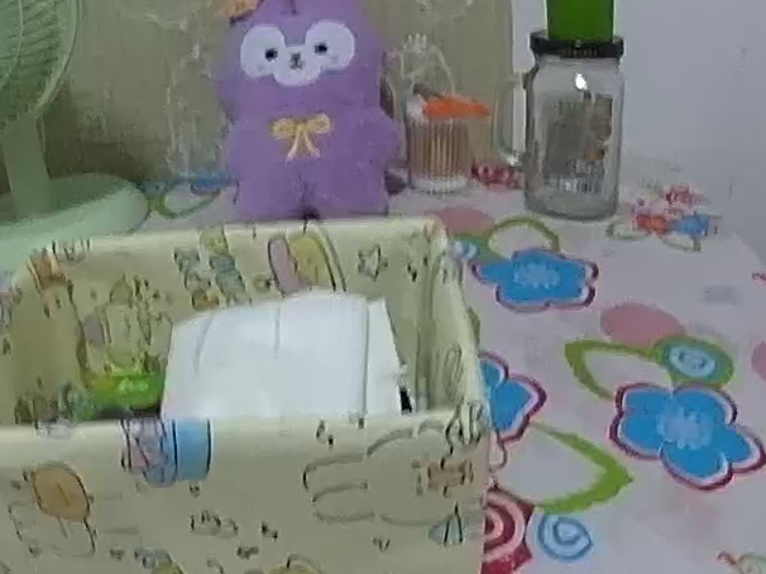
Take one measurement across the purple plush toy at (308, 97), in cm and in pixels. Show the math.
Actual size: about 12.7 cm
Edges: (223, 106), (383, 90)
Size in pixels = sqrt((383 - 223)^2 + (106 - 90)^2) = 161 px
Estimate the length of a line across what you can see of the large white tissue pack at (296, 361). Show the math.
Actual size: about 8.9 cm
Edges: (164, 379), (396, 348)
Size in pixels = sqrt((396 - 164)^2 + (379 - 348)^2) = 234 px
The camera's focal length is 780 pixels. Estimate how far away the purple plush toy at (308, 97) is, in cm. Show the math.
Distance = focal length * actual size / size in pixels = 780 * 12.7 / 161 = 61.5 cm
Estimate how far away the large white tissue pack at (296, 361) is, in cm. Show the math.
Distance = focal length * actual size / size in pixels = 780 * 8.9 / 234 = 29.7 cm
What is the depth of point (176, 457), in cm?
23.1
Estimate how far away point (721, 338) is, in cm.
42.0
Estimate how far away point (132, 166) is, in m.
0.728
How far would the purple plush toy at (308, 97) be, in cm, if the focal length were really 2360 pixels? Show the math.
Distance = focal length * actual size / size in pixels = 2360 * 12.7 / 161 = 186.2 cm
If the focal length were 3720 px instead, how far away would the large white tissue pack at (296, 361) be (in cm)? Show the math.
Distance = focal length * actual size / size in pixels = 3720 * 8.9 / 234 = 141.5 cm
